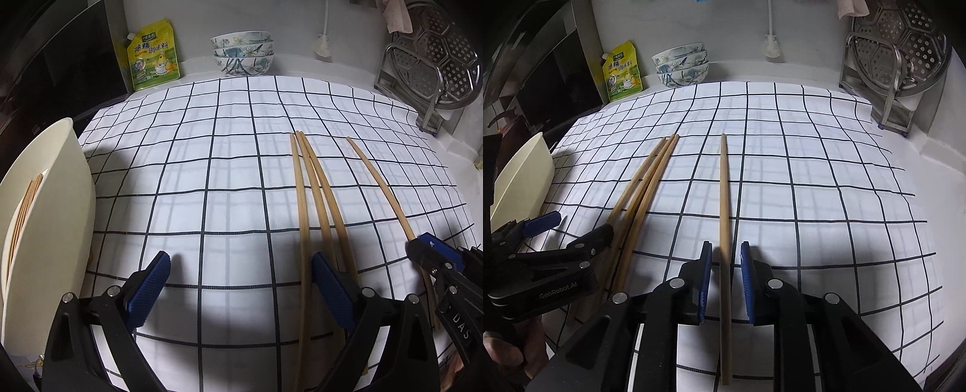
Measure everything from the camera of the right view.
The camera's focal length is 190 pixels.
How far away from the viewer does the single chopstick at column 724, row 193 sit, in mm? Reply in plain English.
The distance between the lens and the single chopstick at column 724, row 193 is 159mm.

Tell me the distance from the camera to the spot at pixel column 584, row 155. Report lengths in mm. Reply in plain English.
The spot at pixel column 584, row 155 appears at a camera distance of 241mm.

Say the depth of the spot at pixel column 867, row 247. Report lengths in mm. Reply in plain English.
Along the camera's viewing axis, the spot at pixel column 867, row 247 is 115mm out.

